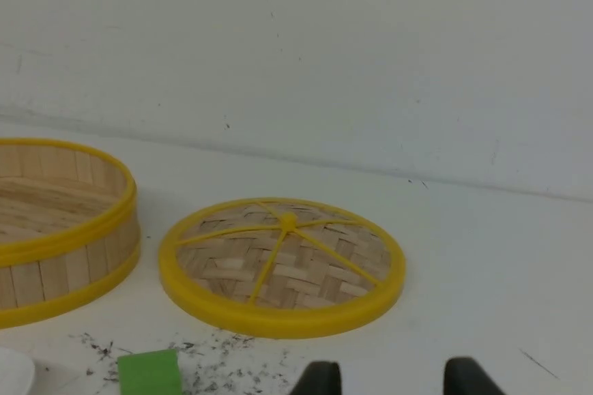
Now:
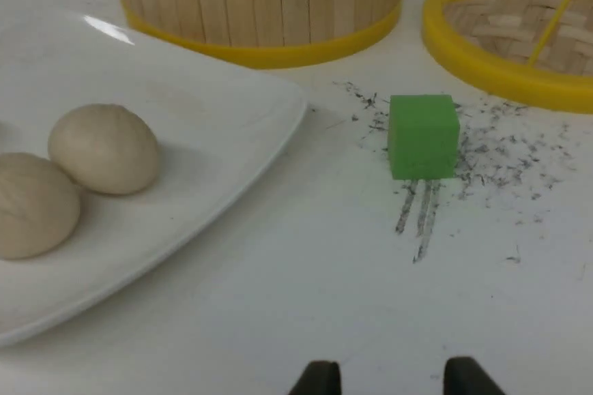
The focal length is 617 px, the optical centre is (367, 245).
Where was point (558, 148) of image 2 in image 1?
[278, 376]
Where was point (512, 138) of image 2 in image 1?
[239, 372]
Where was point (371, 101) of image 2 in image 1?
[107, 351]
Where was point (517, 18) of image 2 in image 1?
[240, 261]
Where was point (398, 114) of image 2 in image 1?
[126, 372]
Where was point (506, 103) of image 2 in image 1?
[235, 336]
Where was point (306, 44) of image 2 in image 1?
[40, 302]
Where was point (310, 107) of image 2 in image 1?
[42, 368]
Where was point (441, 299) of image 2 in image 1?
out of view
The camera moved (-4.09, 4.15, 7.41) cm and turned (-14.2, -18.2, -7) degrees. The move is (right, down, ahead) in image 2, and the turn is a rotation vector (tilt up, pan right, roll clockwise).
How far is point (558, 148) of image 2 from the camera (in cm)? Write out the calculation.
In image 1: (278, 376)
Lens distortion: small
Without the rotation = (278, 376) rotated by (14.2, 18.2, 7) degrees = (470, 221)
Disparity in x = 470 - 558 = -88 px
Pixels from centre = 470 - 367 = 103 px
Depth = (focal length * move right - pixels from centre * move ahead) / disparity = (617 * (-4.09) - 103 * 7.41) / (-88) = (-2523.53 - 763.23) / (-88) = -3286.76 / (-88) = 37.3 cm
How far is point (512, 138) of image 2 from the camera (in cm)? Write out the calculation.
In image 1: (239, 372)
Lens distortion: small
Without the rotation = (239, 372) rotated by (14.2, 18.2, 7) degrees = (433, 212)
Disparity in x = 433 - 512 = -79 px
Pixels from centre = 433 - 367 = 66 px
Depth = (focal length * move right - pixels from centre * move ahead) / disparity = (617 * (-4.09) - 66 * 7.41) / (-79) = (-2523.53 - 489.06) / (-79) = -3012.59 / (-79) = 38.1 cm
